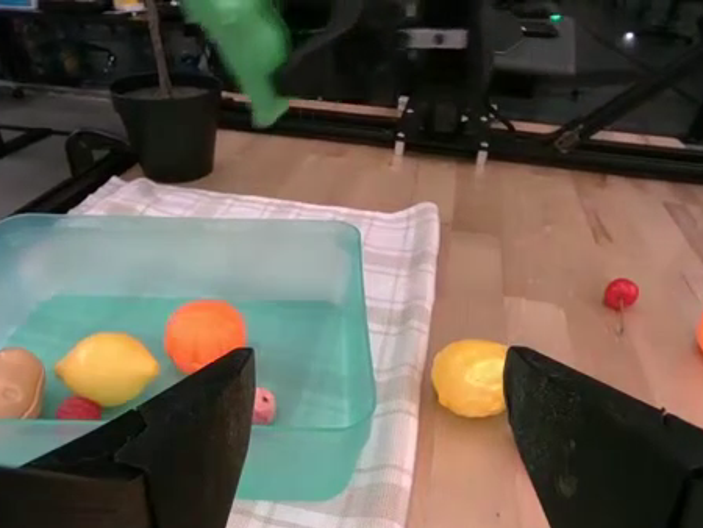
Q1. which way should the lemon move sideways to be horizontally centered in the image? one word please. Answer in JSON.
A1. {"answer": "right"}

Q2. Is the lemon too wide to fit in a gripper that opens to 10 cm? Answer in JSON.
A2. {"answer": false}

